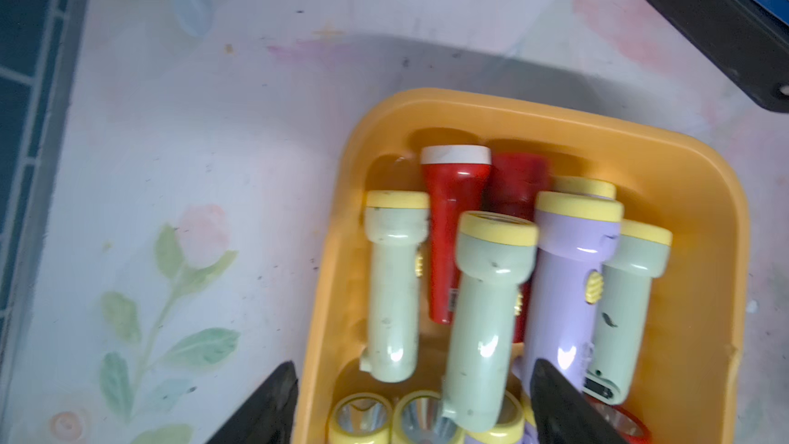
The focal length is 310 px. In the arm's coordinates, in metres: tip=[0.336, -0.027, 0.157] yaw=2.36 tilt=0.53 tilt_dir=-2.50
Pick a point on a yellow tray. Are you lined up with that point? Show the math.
Yellow tray: at (680, 190)
Spot straight below the gripper: (400, 283)
Offset right in the image ≈ 0.193 m
Offset up in the image ≈ 0.057 m
Image right, in the arm's axes = (cos(yaw), sin(yaw)) = (cos(2.36), sin(2.36)) = (-0.710, 0.704)
Image up, in the arm's axes = (-sin(yaw), cos(yaw)) = (-0.704, -0.710)
Move = offset right · image right + offset up · image up = 0.193 · (-0.710, 0.704) + 0.057 · (-0.704, -0.710) = (-0.177, 0.095) m
Target = tip + move = (0.336, -0.027) + (-0.177, 0.095) = (0.159, 0.068) m
Distance to move = √((-0.177)² + 0.095²) = 0.201 m
Lined up (within 0.02 m)? 0.201 ≥ 0.02, so no
